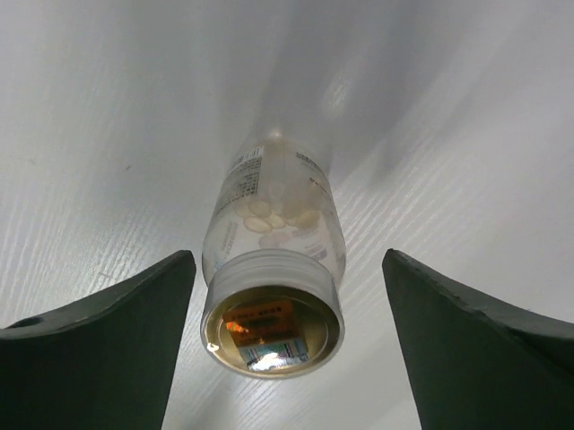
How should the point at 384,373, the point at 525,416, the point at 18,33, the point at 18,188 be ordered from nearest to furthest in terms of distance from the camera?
the point at 525,416, the point at 18,33, the point at 18,188, the point at 384,373

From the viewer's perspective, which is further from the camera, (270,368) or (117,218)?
(117,218)

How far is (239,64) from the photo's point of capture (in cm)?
14.4

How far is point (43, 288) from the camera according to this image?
207mm

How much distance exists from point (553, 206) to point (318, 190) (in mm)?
140

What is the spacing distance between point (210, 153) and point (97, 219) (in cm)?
7.3

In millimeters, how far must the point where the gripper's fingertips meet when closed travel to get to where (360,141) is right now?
64

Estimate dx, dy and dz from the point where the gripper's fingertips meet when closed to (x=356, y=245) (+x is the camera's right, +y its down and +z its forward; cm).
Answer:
(3.7, -0.1, 4.6)

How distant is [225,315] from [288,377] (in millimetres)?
30

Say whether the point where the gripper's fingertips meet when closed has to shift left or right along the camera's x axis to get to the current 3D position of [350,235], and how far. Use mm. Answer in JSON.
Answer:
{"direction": "right", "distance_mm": 33}

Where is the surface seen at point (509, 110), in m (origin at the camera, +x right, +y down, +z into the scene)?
(0.099, -0.048, 0.157)

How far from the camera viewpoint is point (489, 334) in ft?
0.23

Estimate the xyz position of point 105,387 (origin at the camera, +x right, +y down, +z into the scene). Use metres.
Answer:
(-0.042, 0.039, 0.079)

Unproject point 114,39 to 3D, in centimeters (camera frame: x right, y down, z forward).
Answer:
(-7.1, -7.1, 13.8)

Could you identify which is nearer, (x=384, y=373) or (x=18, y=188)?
(x=18, y=188)

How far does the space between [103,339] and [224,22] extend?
0.12 m

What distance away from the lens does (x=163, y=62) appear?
0.470ft

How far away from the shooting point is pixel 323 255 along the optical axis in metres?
0.10

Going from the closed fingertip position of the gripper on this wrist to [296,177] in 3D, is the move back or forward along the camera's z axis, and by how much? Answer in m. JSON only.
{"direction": "back", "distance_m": 0.022}

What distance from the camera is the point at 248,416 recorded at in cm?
28.7

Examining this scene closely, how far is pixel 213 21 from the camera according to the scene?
13.6cm

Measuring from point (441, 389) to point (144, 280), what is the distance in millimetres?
90

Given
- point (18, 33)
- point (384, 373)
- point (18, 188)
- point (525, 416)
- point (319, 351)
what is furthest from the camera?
point (384, 373)

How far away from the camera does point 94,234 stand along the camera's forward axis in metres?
0.19

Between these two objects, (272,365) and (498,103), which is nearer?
(272,365)

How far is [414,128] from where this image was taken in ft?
0.53

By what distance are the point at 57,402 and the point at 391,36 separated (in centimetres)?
15.6
